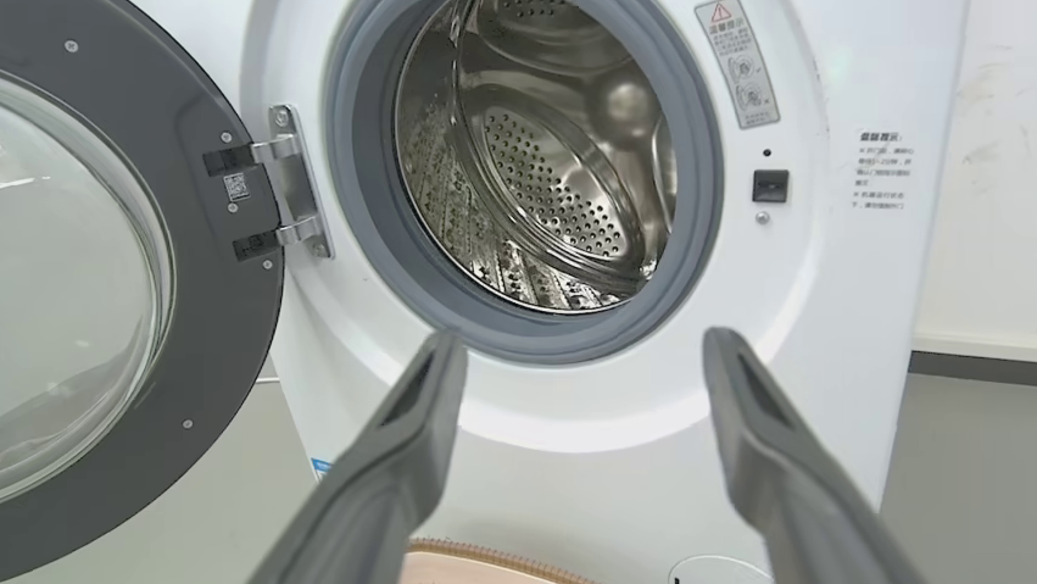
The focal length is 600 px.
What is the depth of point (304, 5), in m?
0.474
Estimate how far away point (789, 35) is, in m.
0.357
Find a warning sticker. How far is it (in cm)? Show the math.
Pixel: (722, 15)
Opposite edges: (716, 0), (764, 124)
Span in pixels = sqrt((764 - 716)**2 + (124 - 0)**2) = 133 px
Real span ~ 8.1 cm
Distance from the camera = focal length * real span / span in pixels = 600 * 8.1 / 133 = 36.5 cm
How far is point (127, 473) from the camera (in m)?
0.491
